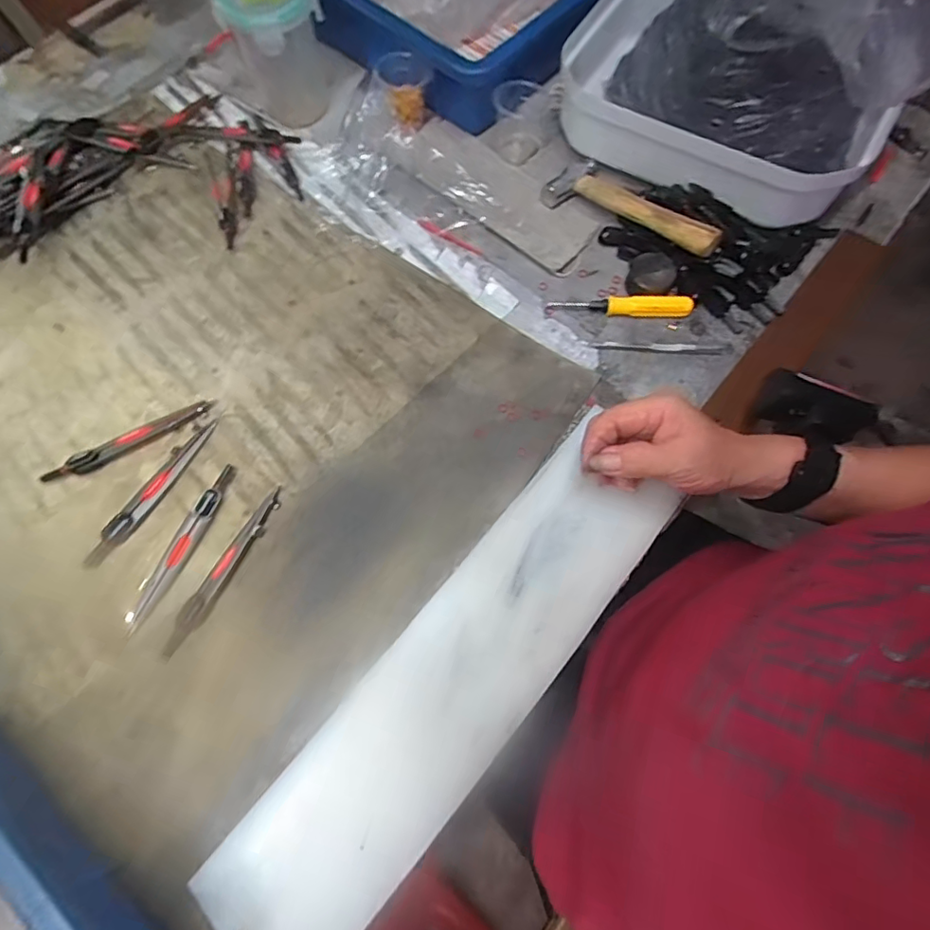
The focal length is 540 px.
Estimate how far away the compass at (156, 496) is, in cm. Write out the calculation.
Edges: (218, 420), (85, 565)
Physical size across the line of sight ≈ 14.7 cm
Size in the image = √((218 - 85)² + (565 - 420)²) = 197 px
Distance = focal length × physical size / size in the image = 540 × 14.7 / 197 = 40.3 cm
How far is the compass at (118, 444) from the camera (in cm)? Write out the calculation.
Edges: (39, 481), (214, 404)
Physical size across the line of sight ≈ 14.8 cm
Size in the image = √((214 - 39)² + (481 - 404)²) = 191 px
Distance = focal length × physical size / size in the image = 540 × 14.8 / 191 = 41.8 cm
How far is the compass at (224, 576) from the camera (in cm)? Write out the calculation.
Edges: (279, 499), (162, 654)
Physical size across the line of sight ≈ 13.6 cm
Size in the image = √((279 - 162)² + (654 - 499)²) = 194 px
Distance = focal length × physical size / size in the image = 540 × 13.6 / 194 = 37.9 cm
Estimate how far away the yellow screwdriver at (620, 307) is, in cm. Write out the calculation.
Edges: (544, 307), (694, 307)
Physical size across the line of sight ≈ 12.5 cm
Size in the image = 694 - 544 = 150 px
Distance = focal length × physical size / size in the image = 540 × 12.5 / 150 = 45.0 cm
